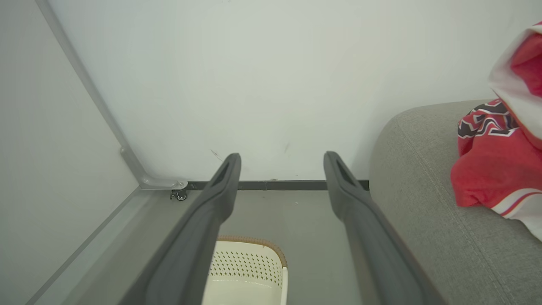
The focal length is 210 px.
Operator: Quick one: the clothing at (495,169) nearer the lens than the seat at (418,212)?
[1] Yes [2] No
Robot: 1
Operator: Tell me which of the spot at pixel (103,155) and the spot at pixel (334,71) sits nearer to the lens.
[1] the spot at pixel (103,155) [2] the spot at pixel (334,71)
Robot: 2
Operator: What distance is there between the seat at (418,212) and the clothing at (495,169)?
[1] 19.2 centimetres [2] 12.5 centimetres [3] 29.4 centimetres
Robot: 2
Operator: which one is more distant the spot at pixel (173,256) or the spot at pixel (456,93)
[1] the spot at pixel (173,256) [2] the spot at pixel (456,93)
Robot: 2
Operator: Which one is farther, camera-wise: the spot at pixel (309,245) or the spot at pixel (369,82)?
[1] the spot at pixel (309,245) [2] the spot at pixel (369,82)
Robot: 1
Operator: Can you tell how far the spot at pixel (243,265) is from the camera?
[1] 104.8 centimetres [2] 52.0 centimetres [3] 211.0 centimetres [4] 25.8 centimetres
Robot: 2
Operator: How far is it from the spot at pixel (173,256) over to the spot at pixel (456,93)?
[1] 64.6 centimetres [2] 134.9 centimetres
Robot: 1
